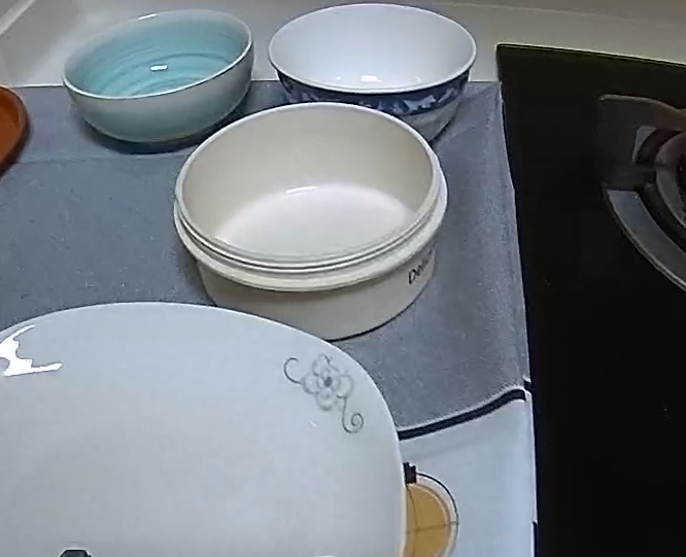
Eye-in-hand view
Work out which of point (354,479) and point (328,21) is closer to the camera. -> Point (354,479).
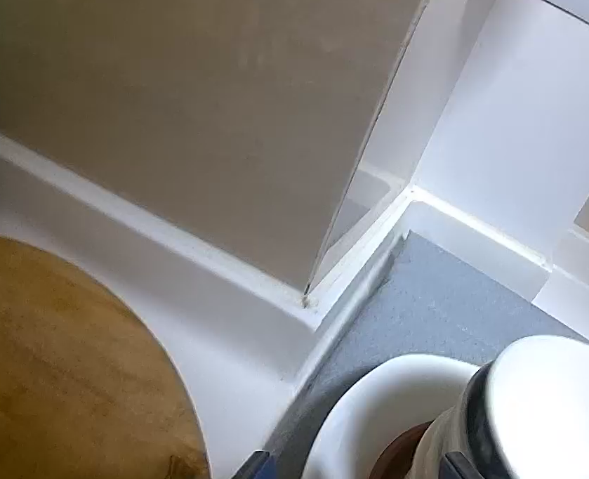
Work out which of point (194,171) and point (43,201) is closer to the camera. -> Point (194,171).
